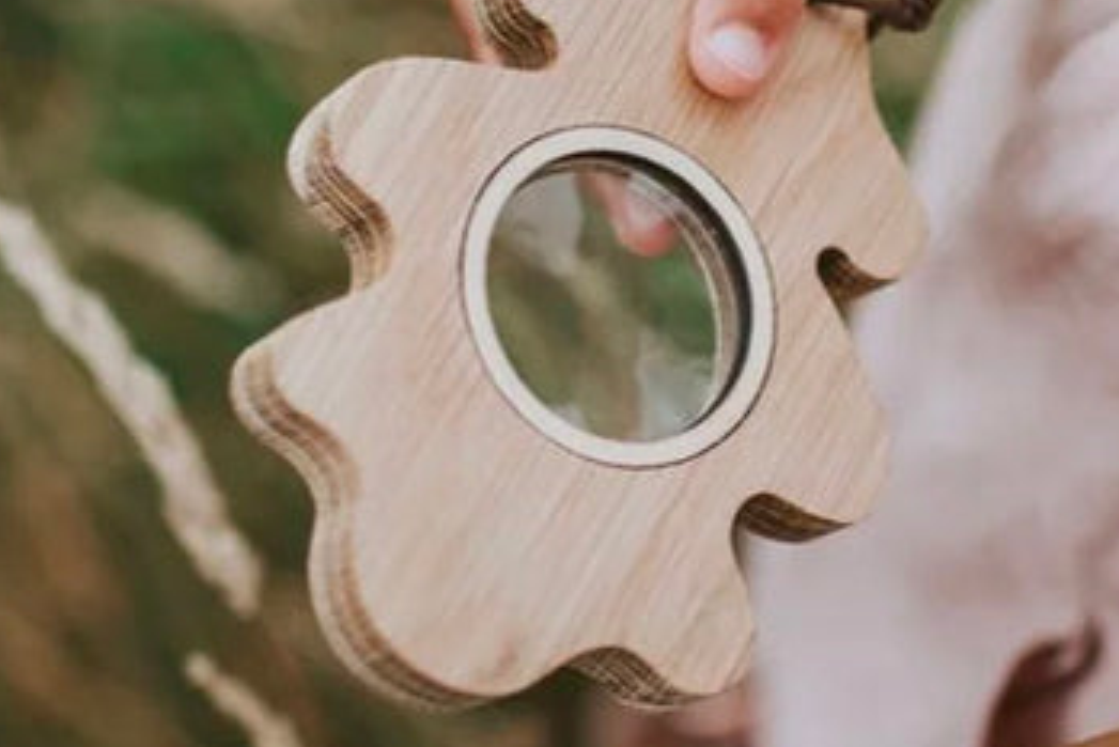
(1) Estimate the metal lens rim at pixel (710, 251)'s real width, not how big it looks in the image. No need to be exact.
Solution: 5 cm
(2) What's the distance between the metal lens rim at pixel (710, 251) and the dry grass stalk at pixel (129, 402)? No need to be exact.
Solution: 13 cm
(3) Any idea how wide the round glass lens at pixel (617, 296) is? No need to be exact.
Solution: 5 cm
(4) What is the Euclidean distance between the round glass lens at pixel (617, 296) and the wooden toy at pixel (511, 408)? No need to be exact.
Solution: 5 cm
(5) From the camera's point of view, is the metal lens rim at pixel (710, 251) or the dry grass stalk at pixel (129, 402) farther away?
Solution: the dry grass stalk
